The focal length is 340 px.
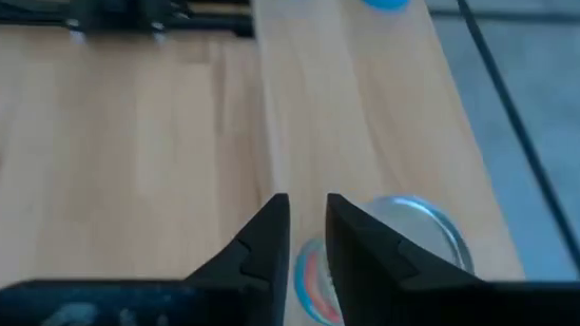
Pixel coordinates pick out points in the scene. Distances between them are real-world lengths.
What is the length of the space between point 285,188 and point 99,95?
0.995 feet

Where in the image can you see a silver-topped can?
(424, 224)

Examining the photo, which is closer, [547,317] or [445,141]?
[547,317]

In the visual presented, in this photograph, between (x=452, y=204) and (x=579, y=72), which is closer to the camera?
(x=452, y=204)

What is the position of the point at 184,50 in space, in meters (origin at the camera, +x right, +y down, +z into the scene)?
(-0.152, -0.161, 0.473)

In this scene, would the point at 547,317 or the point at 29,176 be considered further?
the point at 29,176

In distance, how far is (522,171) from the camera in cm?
158.4

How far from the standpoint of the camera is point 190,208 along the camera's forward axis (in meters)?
0.39

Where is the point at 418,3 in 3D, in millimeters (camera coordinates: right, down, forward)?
(144, -180, 387)

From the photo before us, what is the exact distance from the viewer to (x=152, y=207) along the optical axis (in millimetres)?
383

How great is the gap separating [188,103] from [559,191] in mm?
1777

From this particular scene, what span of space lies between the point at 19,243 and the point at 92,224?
7.2 cm

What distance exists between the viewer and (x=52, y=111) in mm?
398

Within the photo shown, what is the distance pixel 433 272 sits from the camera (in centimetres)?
6.3

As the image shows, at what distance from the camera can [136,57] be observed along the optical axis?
0.45 m

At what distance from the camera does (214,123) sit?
17.32 inches

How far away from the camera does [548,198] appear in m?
1.56

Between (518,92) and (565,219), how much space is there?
2.124 feet
